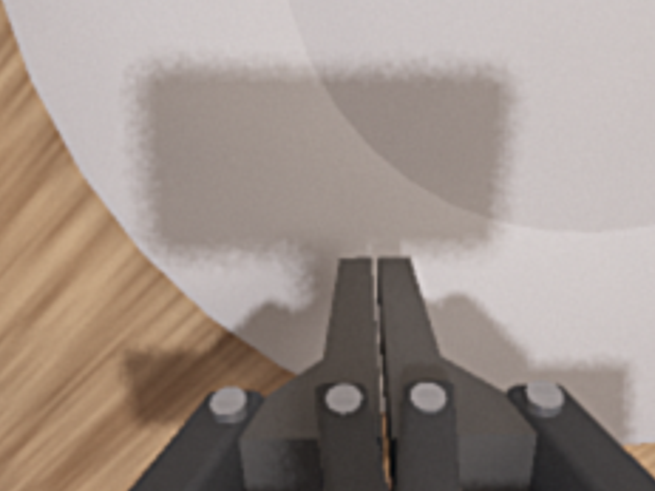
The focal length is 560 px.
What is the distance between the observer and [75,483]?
0.19 m

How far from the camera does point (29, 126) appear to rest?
5.16 inches

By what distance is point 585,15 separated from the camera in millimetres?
106

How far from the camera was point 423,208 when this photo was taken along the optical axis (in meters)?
0.13

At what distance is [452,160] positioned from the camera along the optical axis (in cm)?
12.3

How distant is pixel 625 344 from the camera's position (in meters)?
0.14

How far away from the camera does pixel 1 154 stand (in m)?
0.14

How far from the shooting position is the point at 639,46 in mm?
108

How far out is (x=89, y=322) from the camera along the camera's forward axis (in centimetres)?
15.8
